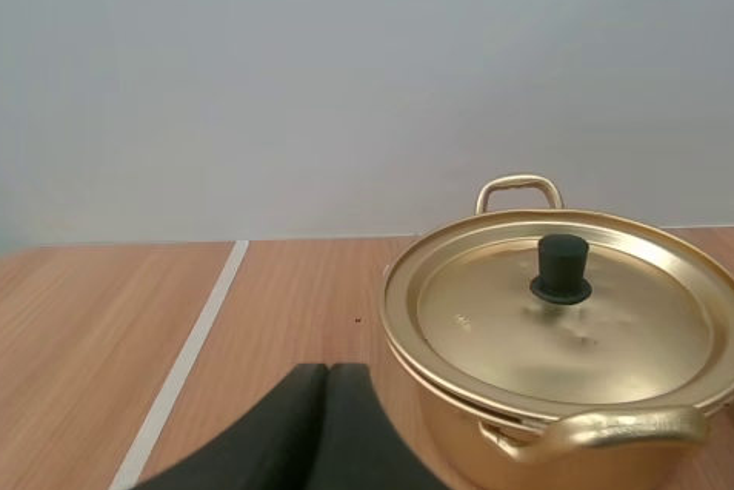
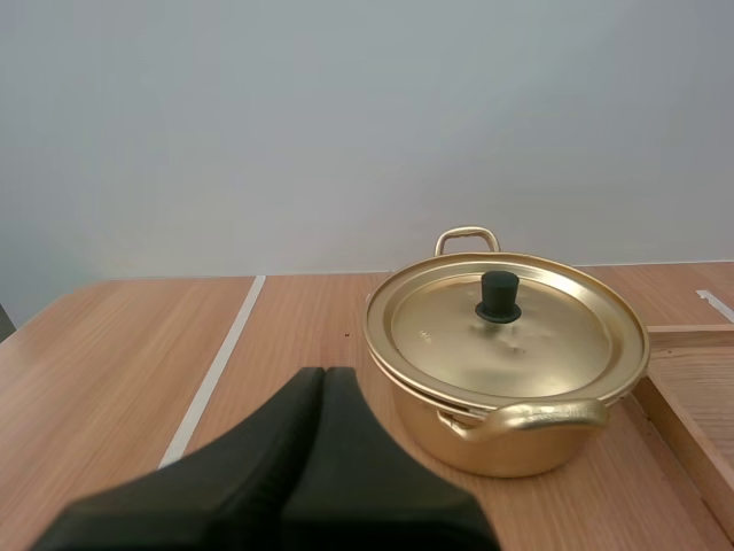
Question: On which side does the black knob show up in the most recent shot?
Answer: right

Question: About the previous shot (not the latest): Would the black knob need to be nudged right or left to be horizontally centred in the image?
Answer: left

